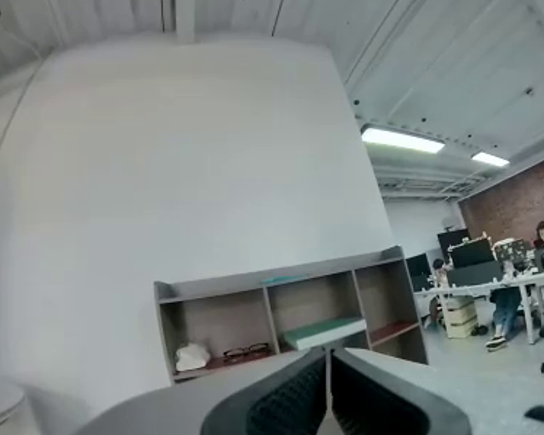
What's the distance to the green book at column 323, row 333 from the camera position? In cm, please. 57.1 cm
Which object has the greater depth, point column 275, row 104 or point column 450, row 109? point column 450, row 109
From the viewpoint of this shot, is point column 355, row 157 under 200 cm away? yes
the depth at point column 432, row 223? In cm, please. 376.2 cm
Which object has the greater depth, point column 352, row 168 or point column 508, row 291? point column 508, row 291
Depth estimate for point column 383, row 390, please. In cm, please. 5.5 cm
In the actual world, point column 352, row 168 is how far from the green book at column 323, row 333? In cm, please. 78.1 cm
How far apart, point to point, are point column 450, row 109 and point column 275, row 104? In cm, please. 230.3 cm
